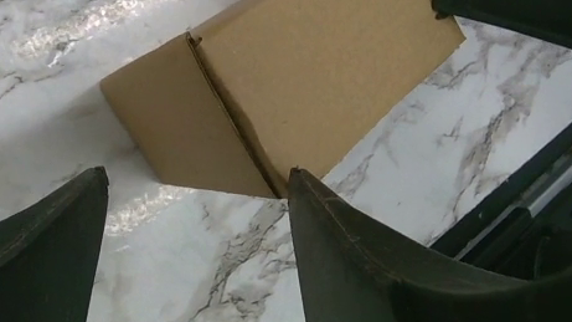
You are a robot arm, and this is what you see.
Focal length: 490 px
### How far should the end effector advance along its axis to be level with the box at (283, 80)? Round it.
about 3 centimetres

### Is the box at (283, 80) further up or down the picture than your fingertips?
up

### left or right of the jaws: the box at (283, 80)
right

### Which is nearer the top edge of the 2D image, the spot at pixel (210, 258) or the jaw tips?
the jaw tips

